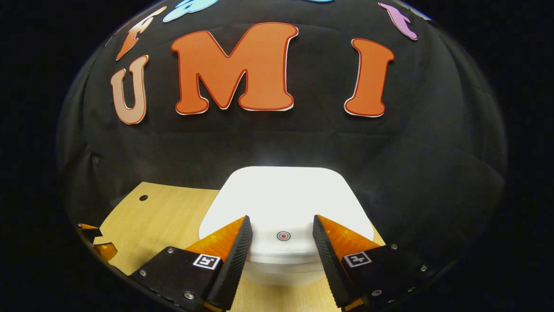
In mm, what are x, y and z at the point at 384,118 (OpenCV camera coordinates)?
(376, -151, 427)

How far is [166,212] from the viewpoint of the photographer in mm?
454

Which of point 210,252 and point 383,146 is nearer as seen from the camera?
point 210,252

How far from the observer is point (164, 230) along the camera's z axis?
14.33 inches

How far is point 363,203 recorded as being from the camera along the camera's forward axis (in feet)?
1.801

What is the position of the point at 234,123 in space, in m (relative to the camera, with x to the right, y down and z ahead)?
(-0.133, -0.115, 0.460)

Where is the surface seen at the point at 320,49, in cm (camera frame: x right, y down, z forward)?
(12.6, -35.0, 32.9)

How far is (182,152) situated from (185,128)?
0.117 metres

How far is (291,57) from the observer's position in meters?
0.349

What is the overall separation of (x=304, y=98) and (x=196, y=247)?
450 mm

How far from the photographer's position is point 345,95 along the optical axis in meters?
0.403

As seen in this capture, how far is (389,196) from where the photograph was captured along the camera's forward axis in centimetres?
48.2

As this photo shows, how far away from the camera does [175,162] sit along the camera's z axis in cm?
53.5

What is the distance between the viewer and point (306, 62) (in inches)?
13.97

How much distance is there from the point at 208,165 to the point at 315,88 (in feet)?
1.577

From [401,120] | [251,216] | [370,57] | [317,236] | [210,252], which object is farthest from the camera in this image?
[401,120]

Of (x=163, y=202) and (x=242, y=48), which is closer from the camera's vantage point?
(x=242, y=48)

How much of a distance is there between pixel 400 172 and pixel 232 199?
621mm

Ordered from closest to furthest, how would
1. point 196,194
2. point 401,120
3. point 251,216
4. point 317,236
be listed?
point 317,236
point 251,216
point 401,120
point 196,194

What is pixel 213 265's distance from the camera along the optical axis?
0.199 feet

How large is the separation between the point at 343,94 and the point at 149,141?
2.456ft

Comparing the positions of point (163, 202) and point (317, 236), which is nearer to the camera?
point (317, 236)

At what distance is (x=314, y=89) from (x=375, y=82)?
0.217 metres
